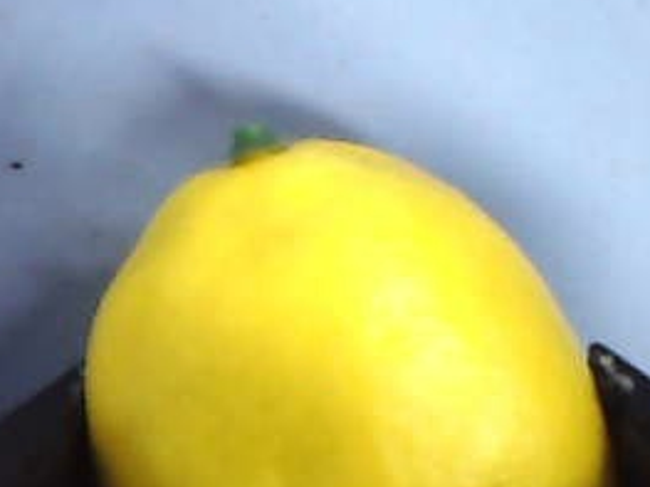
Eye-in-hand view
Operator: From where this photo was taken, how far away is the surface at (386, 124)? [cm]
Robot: about 17.6 centimetres
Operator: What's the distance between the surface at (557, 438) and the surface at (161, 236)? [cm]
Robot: about 4.5 centimetres
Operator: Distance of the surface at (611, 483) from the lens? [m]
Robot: about 0.115 metres
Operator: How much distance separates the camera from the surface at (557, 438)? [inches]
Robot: about 4.2 inches
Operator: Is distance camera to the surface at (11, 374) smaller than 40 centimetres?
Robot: yes
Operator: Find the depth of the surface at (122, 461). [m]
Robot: about 0.112 metres
